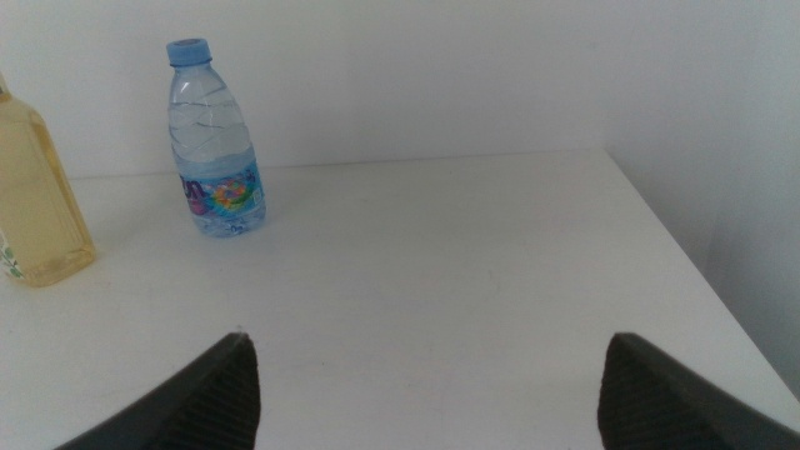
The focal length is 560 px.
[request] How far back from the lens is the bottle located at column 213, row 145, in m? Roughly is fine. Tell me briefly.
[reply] The depth of the bottle located at column 213, row 145 is 0.48 metres.
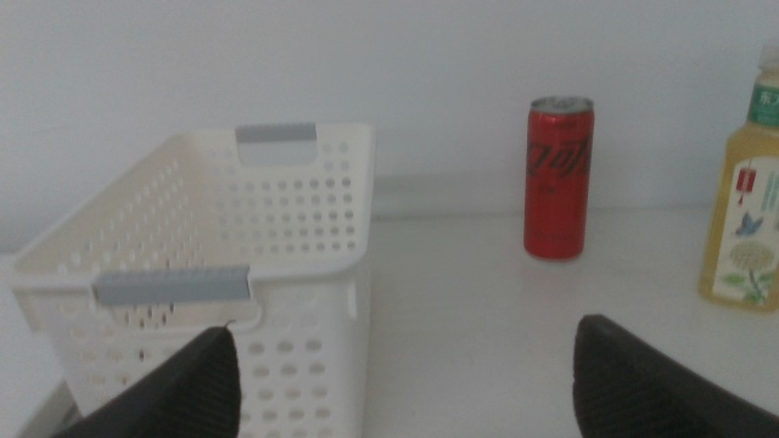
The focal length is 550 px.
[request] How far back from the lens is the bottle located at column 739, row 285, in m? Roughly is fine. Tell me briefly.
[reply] The depth of the bottle located at column 739, row 285 is 0.44 metres.
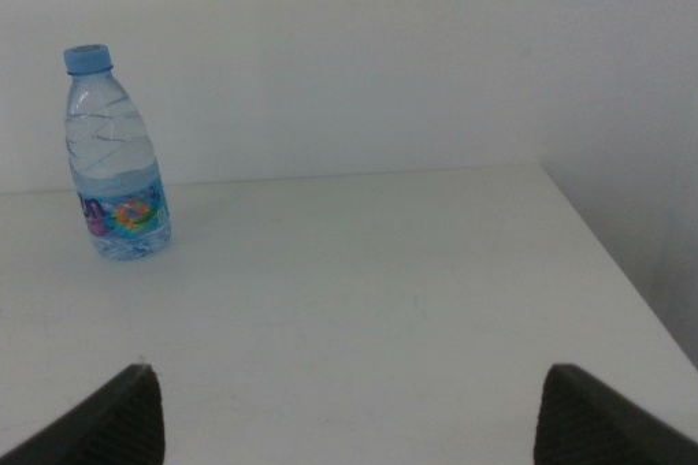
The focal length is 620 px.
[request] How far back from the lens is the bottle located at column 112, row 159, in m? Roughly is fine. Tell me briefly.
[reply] The depth of the bottle located at column 112, row 159 is 0.48 metres.
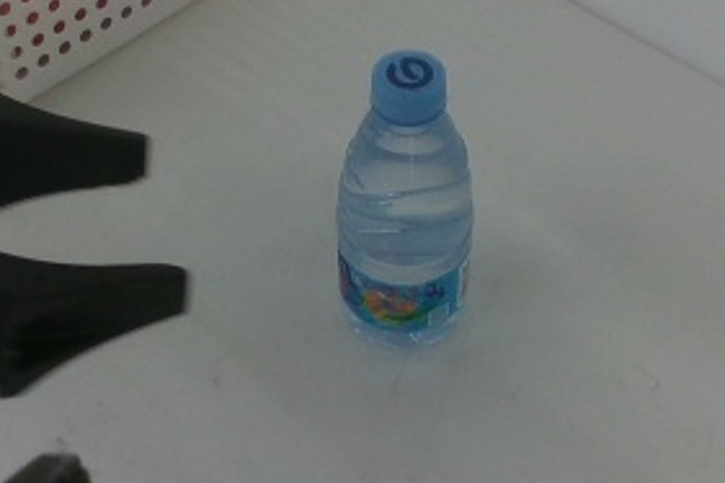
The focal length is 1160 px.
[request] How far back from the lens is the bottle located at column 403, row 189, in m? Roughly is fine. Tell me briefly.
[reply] The depth of the bottle located at column 403, row 189 is 0.50 metres.
